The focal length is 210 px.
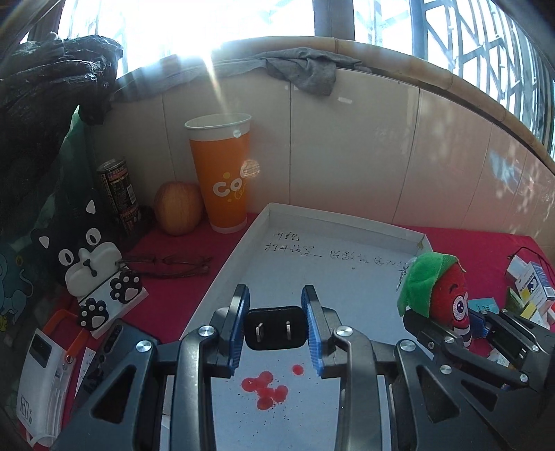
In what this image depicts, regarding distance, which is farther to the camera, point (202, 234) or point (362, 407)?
point (202, 234)

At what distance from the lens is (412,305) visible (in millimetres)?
120

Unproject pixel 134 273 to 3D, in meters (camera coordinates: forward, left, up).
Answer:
(0.206, 0.163, -0.044)

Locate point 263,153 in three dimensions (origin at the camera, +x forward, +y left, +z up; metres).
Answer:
(0.305, 0.017, 0.122)

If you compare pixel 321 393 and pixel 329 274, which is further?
pixel 329 274

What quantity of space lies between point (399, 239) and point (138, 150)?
0.461 metres

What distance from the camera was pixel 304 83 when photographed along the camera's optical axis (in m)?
0.221

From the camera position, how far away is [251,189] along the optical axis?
0.342 meters

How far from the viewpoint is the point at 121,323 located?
7.25 inches

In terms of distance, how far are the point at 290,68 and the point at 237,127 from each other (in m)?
0.114

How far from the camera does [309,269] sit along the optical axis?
27.0cm

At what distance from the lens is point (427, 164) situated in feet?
0.924

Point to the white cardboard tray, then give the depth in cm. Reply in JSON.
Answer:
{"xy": [347, 222], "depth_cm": 30.6}

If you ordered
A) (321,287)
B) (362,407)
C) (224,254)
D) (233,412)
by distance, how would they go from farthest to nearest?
1. (224,254)
2. (321,287)
3. (233,412)
4. (362,407)

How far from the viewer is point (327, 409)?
13.8 cm

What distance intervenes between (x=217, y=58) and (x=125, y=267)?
1.089 feet

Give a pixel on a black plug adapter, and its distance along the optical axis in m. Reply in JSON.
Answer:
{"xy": [276, 328], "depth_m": 0.097}

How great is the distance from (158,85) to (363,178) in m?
0.359

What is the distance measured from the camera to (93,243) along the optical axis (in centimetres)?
21.4
